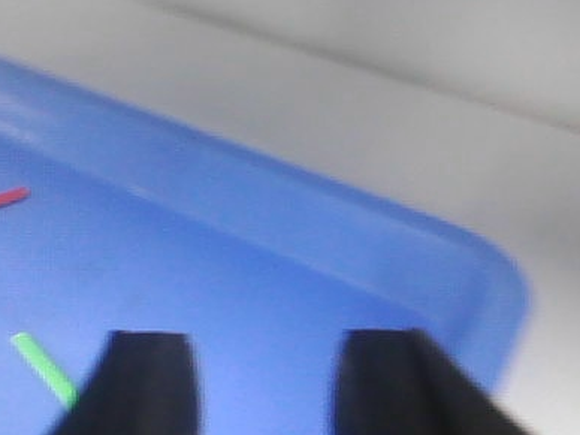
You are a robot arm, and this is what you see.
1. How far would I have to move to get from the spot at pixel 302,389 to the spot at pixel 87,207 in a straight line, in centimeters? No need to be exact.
Somewhere around 13cm.
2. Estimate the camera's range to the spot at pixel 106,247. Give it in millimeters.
Estimated at 294mm.
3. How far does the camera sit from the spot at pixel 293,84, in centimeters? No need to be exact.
Somewhere near 45cm.
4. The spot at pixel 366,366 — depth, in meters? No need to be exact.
The depth is 0.10m.
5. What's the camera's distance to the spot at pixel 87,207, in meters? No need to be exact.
0.31m, roughly.
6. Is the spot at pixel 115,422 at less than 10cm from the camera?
Yep.
